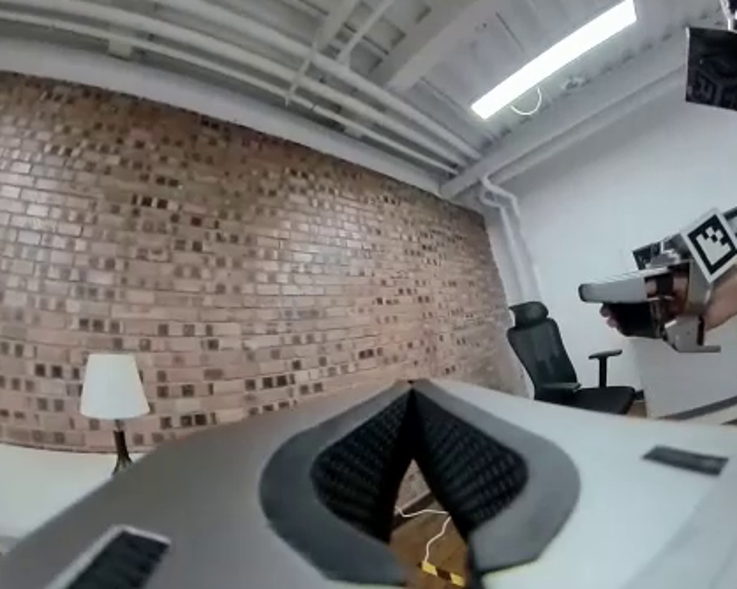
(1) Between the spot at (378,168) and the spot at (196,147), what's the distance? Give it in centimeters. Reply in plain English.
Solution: The spot at (196,147) lies at a distance from the spot at (378,168) of about 128.3 centimeters.
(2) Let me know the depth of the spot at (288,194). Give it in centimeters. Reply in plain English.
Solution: The spot at (288,194) is at a depth of 140.7 centimeters.
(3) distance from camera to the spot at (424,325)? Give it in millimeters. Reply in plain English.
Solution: The spot at (424,325) sits 1836 millimeters from the camera.
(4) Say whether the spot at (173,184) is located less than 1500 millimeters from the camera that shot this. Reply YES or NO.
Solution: YES
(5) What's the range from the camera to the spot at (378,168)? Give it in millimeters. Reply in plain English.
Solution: The distance between the lens and the spot at (378,168) is 1919 millimeters.
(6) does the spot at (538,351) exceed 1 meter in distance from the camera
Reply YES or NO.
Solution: YES
